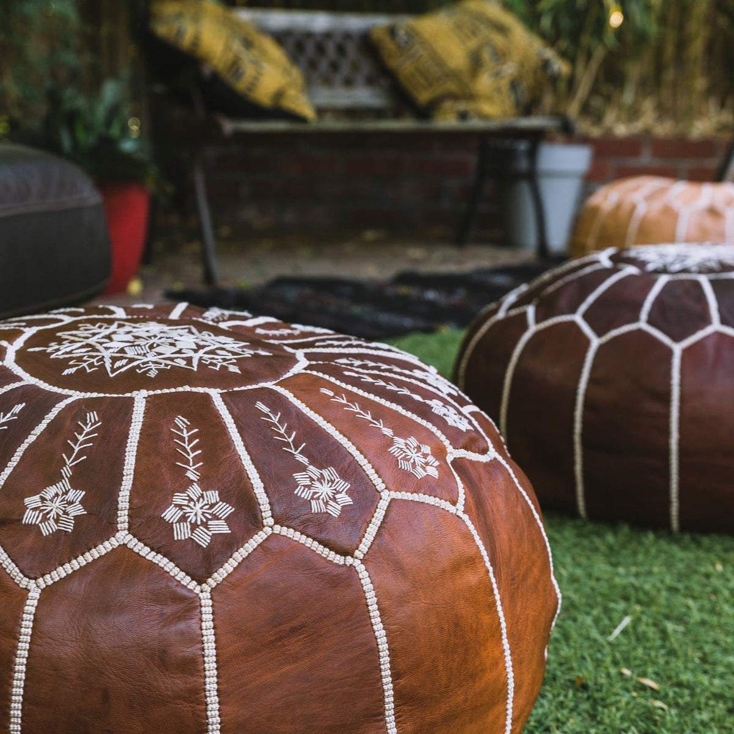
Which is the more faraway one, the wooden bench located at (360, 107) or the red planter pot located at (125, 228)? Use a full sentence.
Measured from the camera, the farther of the wooden bench located at (360, 107) and the red planter pot located at (125, 228) is the wooden bench.
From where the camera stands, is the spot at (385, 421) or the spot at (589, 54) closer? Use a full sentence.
Measured from the camera, the closer of the spot at (385, 421) and the spot at (589, 54) is the spot at (385, 421).
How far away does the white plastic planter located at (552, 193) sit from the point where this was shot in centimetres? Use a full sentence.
In camera coordinates, the white plastic planter located at (552, 193) has a depth of 439cm.
